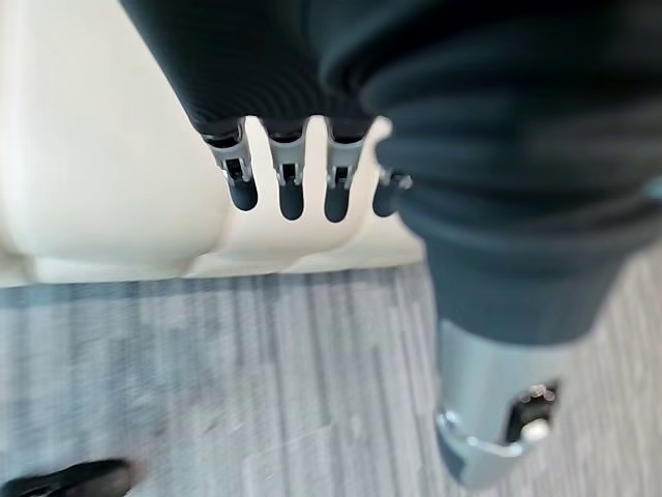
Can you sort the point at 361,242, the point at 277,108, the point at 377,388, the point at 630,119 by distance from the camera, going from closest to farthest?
the point at 630,119, the point at 277,108, the point at 361,242, the point at 377,388

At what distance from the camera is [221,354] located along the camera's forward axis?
2.263 ft

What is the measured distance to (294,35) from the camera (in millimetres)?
61

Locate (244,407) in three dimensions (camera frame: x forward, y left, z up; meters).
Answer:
(0.701, 0.202, -0.303)

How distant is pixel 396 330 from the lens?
1.017 meters

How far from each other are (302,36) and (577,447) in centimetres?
197.2

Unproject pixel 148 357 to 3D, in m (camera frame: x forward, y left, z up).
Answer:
(0.610, 0.356, -0.170)

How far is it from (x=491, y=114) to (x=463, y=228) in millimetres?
19

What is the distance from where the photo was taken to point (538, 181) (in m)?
0.052

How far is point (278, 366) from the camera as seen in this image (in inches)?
29.98

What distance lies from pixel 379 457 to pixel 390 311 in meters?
0.407

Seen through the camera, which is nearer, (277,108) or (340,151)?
(277,108)

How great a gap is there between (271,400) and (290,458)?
0.463 ft

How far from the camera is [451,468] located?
0.093 meters

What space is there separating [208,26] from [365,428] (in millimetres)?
965

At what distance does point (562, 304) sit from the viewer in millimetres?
60

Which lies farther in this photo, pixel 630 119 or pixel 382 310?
pixel 382 310

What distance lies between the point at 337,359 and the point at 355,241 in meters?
0.430

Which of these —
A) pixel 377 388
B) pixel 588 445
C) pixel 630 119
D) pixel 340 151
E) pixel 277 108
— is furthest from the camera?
pixel 588 445

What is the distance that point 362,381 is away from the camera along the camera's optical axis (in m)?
0.904

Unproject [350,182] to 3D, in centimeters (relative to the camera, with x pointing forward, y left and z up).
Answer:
(17.0, -0.6, 4.4)

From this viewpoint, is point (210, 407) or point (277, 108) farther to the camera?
point (210, 407)

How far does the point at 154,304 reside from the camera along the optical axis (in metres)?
0.629
